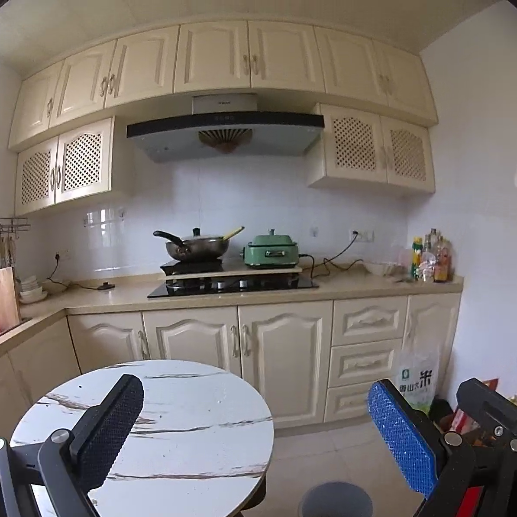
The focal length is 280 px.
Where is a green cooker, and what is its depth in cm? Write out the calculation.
Location: (271, 249)
Edges: (244, 248), (297, 248)
Size in the image = 297 - 244 = 53 px
Real size ~ 26.9 cm
Depth = focal length * real size / size in the image = 280 * 26.9 / 53 = 142.1 cm
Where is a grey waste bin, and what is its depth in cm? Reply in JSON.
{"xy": [317, 503], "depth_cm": 75.0}
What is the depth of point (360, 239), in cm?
181.4
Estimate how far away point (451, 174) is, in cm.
123.1
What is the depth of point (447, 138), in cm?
117.9
